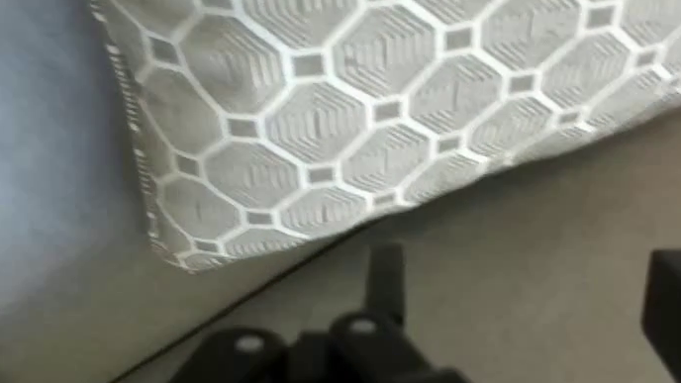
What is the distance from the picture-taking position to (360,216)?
15.97 inches

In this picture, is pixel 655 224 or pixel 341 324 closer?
pixel 341 324

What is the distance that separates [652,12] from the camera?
363 millimetres

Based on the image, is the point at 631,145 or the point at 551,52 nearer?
the point at 551,52

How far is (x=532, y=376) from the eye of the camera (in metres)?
0.41

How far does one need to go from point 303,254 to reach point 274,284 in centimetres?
3.1

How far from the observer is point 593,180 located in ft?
1.54

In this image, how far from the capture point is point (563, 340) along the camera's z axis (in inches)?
16.36

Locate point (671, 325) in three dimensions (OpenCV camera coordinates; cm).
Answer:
(7.0, 2.8, 14.9)

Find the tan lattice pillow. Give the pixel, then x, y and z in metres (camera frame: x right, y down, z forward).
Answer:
[416,52], at (0.034, -0.062, 0.327)

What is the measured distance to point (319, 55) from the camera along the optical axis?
1.049 feet

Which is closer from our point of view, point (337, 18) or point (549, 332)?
point (337, 18)

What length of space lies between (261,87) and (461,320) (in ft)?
0.69

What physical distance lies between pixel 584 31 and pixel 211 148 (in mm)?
194

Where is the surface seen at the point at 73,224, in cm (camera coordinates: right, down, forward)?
(-16.6, 2.1, 46.4)

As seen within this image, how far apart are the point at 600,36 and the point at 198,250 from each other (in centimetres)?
24.6

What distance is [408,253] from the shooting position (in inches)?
19.68

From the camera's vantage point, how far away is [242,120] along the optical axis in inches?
13.35
